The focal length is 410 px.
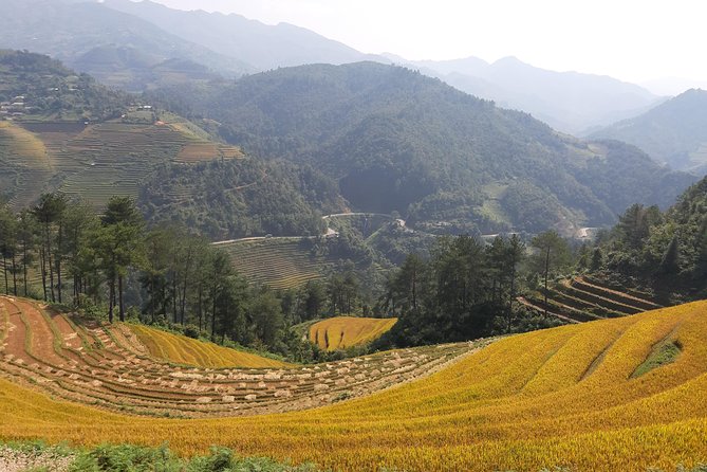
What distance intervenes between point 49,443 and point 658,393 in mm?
19696

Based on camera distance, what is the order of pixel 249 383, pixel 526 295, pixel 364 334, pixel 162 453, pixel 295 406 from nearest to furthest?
pixel 162 453 < pixel 295 406 < pixel 249 383 < pixel 526 295 < pixel 364 334

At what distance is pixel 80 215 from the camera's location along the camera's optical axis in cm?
4784

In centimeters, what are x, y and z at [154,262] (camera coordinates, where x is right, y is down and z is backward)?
(-2371, 322, -4919)

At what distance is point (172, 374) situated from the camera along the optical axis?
2634 cm

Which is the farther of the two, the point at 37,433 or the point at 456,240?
the point at 456,240

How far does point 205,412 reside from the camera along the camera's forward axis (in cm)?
2092

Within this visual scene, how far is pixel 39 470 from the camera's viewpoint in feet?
30.1

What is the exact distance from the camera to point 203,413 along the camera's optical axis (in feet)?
68.2

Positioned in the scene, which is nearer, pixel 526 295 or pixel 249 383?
pixel 249 383

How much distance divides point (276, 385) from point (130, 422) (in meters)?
8.71

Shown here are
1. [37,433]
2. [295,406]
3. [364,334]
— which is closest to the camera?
[37,433]

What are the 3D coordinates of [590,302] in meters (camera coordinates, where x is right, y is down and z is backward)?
(28.84, 8.05, -50.22)

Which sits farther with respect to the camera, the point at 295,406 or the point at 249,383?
the point at 249,383

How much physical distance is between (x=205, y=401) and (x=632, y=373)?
2077 cm

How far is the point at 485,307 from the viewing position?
50.3 metres

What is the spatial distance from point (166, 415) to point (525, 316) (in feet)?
133

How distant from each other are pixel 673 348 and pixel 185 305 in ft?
201

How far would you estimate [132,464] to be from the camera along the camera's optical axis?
945cm

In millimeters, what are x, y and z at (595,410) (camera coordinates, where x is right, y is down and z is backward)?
(8100, 5818, -13797)

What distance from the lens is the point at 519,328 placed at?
46781 millimetres

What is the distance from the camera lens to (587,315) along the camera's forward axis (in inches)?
1881

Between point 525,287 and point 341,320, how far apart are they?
32037 mm
